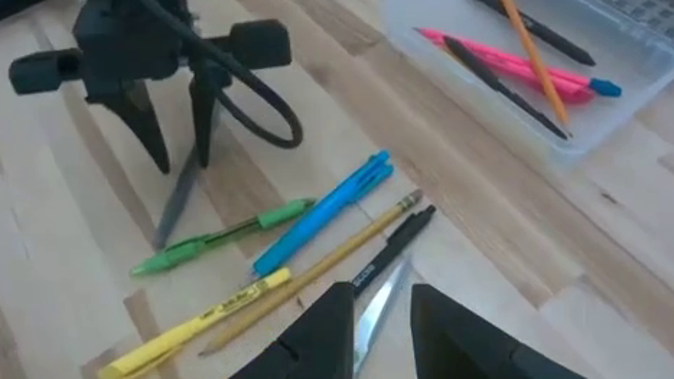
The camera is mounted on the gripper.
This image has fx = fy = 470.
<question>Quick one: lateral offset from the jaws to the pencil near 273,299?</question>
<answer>5.3 cm to the left</answer>
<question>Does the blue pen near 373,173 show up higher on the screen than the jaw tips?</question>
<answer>Yes</answer>
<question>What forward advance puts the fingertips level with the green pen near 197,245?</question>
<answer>Roughly 21.4 cm</answer>
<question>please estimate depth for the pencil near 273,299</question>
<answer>Roughly 31.8 cm</answer>
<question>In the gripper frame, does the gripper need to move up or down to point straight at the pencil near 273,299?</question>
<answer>Down</answer>
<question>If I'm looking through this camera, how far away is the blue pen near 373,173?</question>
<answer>Roughly 35.2 cm</answer>
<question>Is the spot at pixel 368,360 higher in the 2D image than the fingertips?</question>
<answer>No</answer>
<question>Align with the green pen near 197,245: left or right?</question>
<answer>Left</answer>
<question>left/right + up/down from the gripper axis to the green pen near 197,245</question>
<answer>11.1 cm to the left, 8.0 cm down</answer>
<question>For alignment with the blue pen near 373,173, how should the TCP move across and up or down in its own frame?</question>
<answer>1.7 cm to the right, 3.5 cm down</answer>
